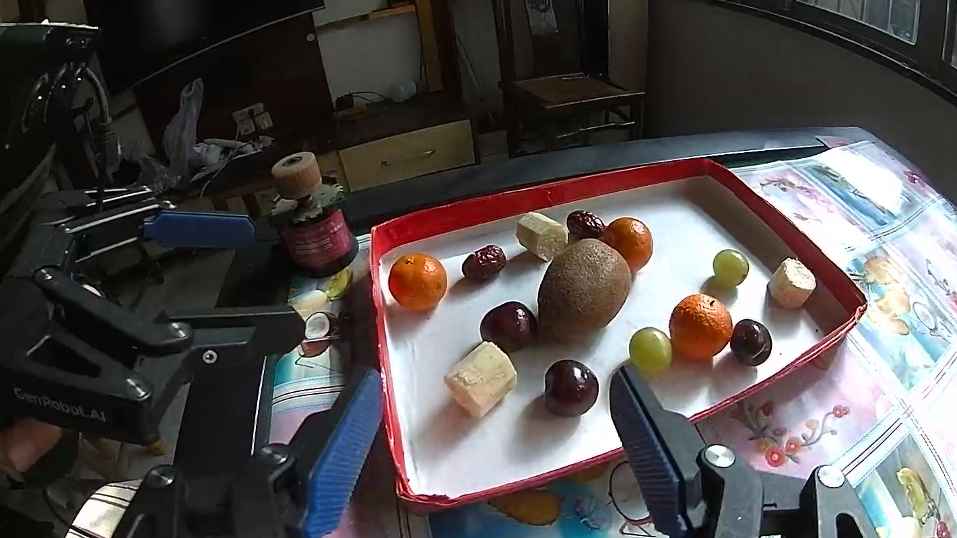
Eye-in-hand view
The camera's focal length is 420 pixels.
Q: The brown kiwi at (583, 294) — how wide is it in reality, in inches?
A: 1.7 in
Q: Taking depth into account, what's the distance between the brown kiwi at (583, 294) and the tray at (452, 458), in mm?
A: 104 mm
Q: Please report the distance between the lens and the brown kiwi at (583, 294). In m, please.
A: 0.207 m
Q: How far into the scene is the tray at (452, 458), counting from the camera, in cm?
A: 17.9 cm
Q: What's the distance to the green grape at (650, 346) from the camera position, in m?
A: 0.195 m
